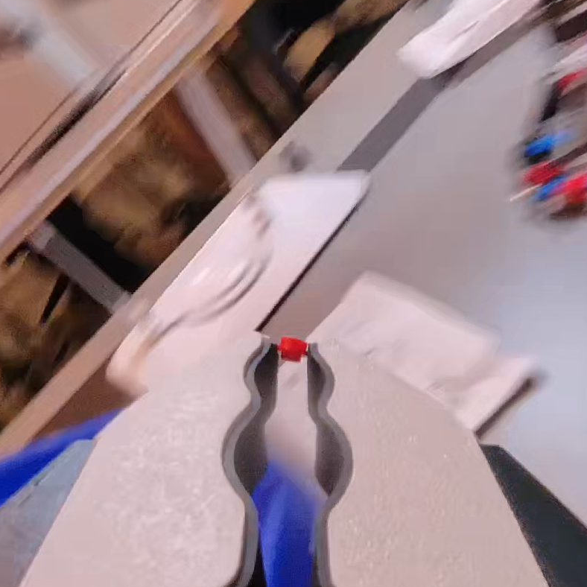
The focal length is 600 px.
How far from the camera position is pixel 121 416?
97 mm

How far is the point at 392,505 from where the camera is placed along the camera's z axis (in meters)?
0.079

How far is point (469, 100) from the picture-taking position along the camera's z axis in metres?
0.457

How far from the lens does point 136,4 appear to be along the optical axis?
14.98 inches

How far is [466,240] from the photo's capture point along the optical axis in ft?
1.135

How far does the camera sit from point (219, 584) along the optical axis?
6.7 cm

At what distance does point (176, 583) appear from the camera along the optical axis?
6.7 centimetres
